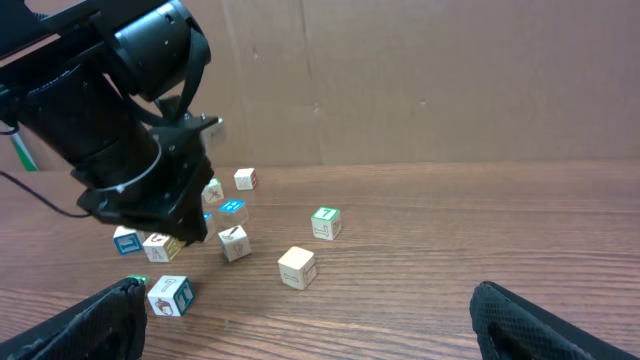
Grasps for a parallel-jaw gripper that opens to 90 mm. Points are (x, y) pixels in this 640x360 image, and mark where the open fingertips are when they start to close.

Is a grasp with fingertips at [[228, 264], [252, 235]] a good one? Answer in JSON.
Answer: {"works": true}

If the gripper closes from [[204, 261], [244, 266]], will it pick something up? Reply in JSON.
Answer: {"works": false, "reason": "slips"}

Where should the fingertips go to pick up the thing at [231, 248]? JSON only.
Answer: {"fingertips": [[216, 256], [254, 240]]}

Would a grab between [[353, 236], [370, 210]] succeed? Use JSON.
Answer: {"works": false, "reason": "misses"}

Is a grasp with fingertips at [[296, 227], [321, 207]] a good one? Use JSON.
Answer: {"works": false, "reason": "misses"}

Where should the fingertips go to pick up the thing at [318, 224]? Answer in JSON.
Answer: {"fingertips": [[310, 225], [344, 232]]}

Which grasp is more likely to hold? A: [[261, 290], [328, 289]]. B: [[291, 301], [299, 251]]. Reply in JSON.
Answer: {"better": "B", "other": "slips"}

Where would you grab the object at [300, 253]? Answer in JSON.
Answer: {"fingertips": [[272, 266], [329, 280]]}

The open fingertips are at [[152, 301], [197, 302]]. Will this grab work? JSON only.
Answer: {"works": true}

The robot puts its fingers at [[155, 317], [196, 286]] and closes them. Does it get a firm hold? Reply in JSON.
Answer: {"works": true}

